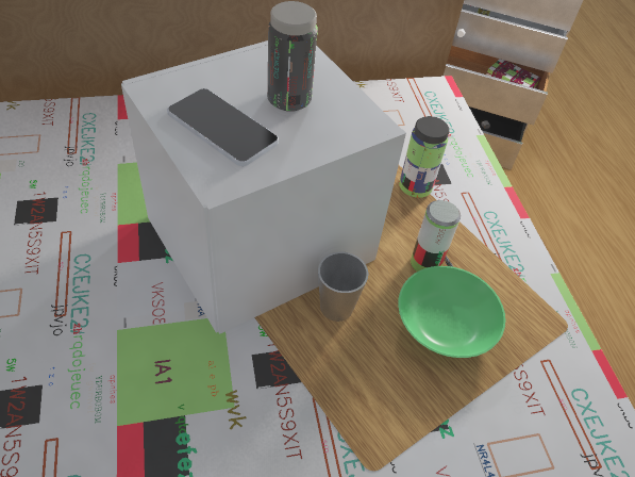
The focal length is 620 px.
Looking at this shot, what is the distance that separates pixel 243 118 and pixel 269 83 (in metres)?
0.059

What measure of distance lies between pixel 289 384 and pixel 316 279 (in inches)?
6.83

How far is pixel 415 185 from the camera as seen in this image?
3.617 ft

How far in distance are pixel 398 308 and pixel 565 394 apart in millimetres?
274

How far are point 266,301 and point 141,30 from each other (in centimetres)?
64.2

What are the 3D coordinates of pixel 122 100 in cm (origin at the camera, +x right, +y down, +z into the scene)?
(-39.3, -27.8, 124.3)

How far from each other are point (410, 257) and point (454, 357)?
214mm

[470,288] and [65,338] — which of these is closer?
[65,338]

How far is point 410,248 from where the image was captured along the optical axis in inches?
41.48

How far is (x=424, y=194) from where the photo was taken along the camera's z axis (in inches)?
44.12

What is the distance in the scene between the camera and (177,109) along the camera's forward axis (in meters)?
0.801

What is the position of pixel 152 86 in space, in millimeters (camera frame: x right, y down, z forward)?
(-225, -207, 839)

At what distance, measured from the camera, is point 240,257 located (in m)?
0.809

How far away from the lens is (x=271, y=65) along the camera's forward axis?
2.559ft

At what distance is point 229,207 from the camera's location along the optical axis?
72.4 centimetres

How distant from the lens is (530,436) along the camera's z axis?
0.857 meters

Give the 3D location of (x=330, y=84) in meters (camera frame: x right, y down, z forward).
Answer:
(0.018, -0.219, 0.873)

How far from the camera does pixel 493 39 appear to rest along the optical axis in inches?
84.13

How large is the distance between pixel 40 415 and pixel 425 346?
53.5 centimetres
